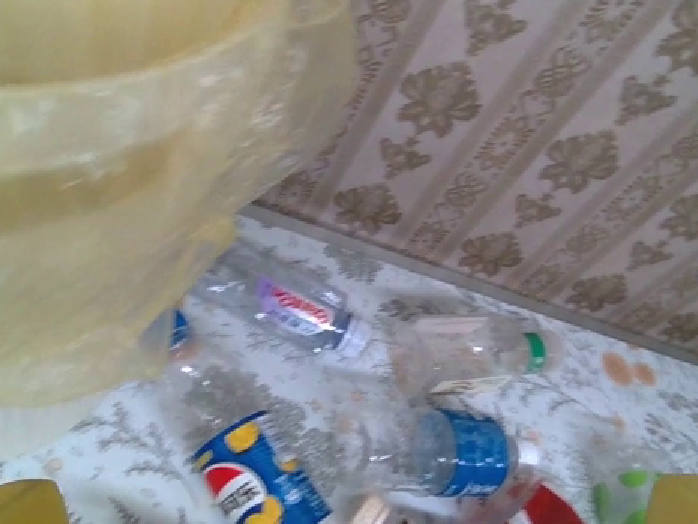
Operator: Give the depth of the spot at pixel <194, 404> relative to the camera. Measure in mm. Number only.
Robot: 409
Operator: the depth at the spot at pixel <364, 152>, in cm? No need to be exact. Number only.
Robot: 52
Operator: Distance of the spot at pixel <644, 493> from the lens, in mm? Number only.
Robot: 461
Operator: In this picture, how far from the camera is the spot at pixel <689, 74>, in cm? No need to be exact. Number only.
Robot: 44
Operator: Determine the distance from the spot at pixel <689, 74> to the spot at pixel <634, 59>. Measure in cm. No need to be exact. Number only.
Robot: 5
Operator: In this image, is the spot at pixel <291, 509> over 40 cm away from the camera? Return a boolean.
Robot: False
